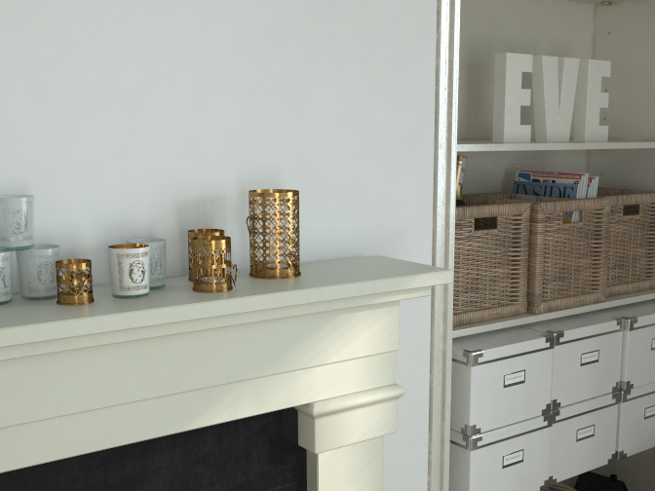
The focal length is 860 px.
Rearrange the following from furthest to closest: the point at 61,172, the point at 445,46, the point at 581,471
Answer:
1. the point at 581,471
2. the point at 445,46
3. the point at 61,172

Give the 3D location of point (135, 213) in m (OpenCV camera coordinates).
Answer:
(-0.30, -0.05, 1.39)

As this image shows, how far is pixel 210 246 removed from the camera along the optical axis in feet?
4.19

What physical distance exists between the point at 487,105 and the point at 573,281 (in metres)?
0.54

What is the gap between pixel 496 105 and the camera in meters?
2.05

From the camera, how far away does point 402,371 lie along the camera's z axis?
175 centimetres

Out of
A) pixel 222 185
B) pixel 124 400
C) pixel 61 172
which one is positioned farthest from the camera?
pixel 222 185

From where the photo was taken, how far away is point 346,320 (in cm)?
144

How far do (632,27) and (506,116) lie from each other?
0.67 metres

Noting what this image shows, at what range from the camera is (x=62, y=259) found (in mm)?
1335

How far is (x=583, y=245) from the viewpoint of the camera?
2165 millimetres

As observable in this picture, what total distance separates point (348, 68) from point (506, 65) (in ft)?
1.88

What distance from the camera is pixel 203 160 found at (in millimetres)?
1449

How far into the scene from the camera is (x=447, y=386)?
6.00ft

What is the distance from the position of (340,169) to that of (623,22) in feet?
4.19

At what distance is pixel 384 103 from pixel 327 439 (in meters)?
0.64

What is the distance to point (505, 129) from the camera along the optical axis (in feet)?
6.68

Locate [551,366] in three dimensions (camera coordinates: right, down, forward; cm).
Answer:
(52, 28, 198)

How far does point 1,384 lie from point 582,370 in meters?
1.40

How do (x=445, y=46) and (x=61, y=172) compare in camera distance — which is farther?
(x=445, y=46)

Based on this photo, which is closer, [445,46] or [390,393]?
[390,393]

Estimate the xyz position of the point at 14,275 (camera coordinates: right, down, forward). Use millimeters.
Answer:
(-459, 44, 1296)
